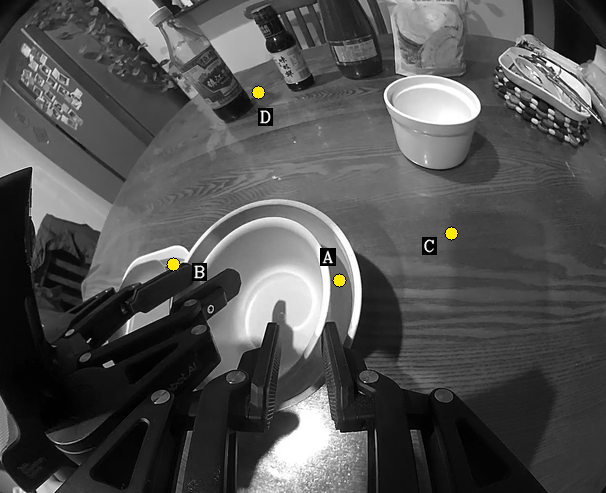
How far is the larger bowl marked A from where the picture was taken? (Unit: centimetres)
14 cm.
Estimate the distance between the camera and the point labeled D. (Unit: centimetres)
40 cm.
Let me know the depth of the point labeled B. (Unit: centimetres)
26 cm.
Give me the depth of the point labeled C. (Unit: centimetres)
17 cm.
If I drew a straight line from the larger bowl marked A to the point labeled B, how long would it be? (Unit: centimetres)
21 cm.
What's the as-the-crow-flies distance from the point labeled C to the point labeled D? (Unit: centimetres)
41 cm.
